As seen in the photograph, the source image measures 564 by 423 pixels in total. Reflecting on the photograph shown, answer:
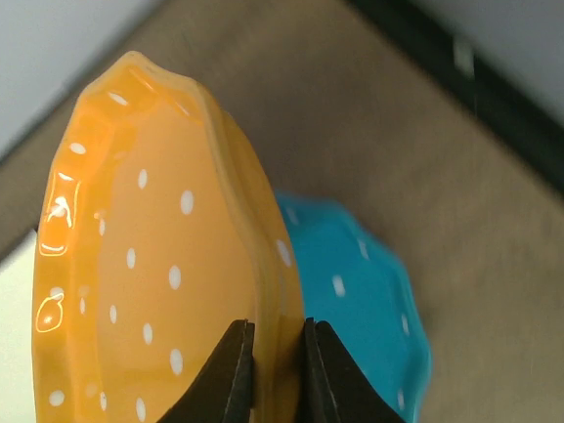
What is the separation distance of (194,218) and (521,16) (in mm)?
246

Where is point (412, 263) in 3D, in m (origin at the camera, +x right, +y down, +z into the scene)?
(0.082, 0.033, 0.243)

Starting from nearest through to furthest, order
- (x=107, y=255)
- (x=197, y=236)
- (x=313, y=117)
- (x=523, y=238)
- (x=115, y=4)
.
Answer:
(x=197, y=236)
(x=107, y=255)
(x=523, y=238)
(x=313, y=117)
(x=115, y=4)

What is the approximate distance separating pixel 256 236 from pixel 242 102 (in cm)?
24.3

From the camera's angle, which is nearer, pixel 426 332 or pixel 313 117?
pixel 426 332

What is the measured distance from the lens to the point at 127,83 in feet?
0.432

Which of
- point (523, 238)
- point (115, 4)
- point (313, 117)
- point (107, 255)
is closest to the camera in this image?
point (107, 255)

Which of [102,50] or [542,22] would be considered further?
[102,50]

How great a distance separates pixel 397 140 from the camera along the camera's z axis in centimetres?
25.9

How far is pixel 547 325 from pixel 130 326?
218 mm

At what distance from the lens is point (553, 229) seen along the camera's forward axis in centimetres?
22.0

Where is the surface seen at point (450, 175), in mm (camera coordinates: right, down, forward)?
(107, -23, 244)

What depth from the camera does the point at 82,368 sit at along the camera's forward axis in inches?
6.95

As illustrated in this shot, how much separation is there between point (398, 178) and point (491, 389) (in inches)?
5.30

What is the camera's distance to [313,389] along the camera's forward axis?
2.79 inches

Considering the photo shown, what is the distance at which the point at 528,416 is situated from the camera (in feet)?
0.688

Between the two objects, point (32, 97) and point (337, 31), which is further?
point (32, 97)

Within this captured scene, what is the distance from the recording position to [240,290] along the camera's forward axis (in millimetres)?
110

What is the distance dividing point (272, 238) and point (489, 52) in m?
0.254

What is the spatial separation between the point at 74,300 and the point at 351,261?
0.506 ft

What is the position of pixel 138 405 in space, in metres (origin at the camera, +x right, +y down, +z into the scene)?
(-0.057, 0.078, 0.151)

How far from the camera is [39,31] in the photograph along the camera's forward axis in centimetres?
36.1

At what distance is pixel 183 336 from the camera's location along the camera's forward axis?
0.426 ft
